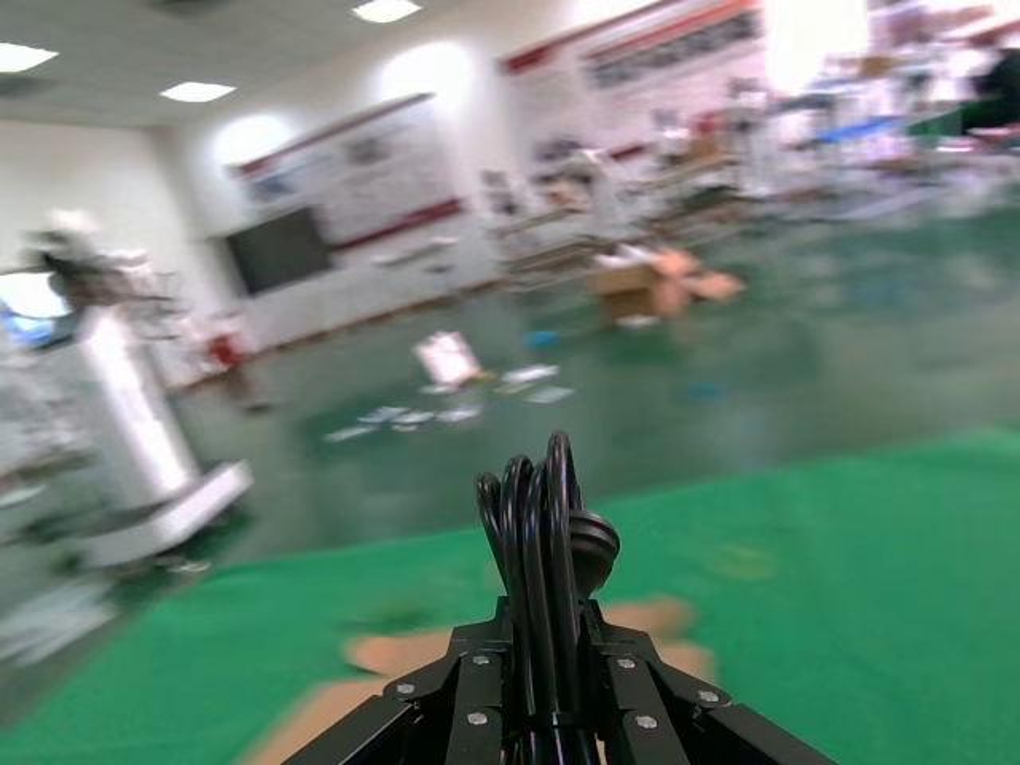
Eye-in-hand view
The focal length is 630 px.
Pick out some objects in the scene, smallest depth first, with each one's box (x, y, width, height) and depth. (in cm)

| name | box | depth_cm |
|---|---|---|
| brown cardboard piece | [237, 598, 477, 167] | 50.6 |
| white robot | [0, 230, 252, 337] | 280.0 |
| blue plastic object | [687, 382, 35, 16] | 305.7 |
| cardboard box | [590, 258, 98, 66] | 410.7 |
| blue plastic object | [818, 116, 84, 27] | 547.9 |
| cardboard box | [685, 134, 40, 29] | 626.3 |
| wall poster board | [500, 0, 265, 169] | 645.8 |
| wall poster board | [239, 94, 223, 155] | 706.1 |
| ceiling light | [214, 115, 79, 51] | 716.3 |
| black monitor | [223, 209, 109, 86] | 748.6 |

